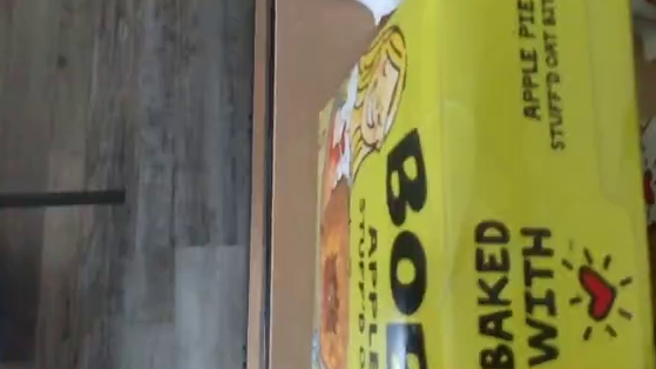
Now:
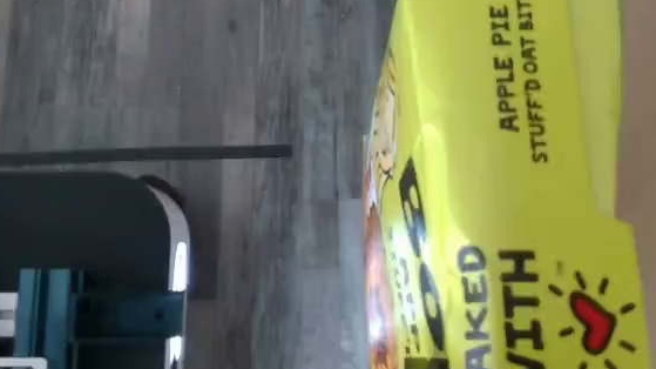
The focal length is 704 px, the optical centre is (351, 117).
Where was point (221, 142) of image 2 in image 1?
[44, 188]
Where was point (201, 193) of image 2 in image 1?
[19, 244]
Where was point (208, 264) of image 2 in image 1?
[24, 324]
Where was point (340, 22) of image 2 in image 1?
[183, 59]
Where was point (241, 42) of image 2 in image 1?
[71, 79]
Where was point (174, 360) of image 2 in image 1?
out of view
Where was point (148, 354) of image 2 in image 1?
out of view
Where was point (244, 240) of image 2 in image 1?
[67, 295]
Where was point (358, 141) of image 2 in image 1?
[200, 184]
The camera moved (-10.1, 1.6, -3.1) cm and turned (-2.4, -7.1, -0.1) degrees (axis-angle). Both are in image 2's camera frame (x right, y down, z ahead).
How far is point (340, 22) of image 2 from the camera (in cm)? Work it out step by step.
Same point in image 1: (183, 59)
Lens distortion: small
Corrected for the turn = (183, 59) rotated by (2.4, 7.1, 0.1) degrees = (273, 31)
Shift in x = 273 - 340 = -67 px
Pixels from centre = 273 - 351 = -78 px
Depth = (focal length * move right - pixels from centre * move ahead) / shift = (704 * (-10.1) - (-78) * (-3.1)) / (-67) = (-7110.4 - 241.8) / (-67) = -7352.2 / (-67) = 109.7 cm
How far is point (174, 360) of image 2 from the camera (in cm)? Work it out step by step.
Same point in image 1: out of view, so can't triangulate
Estimated depth: about 68.8 cm
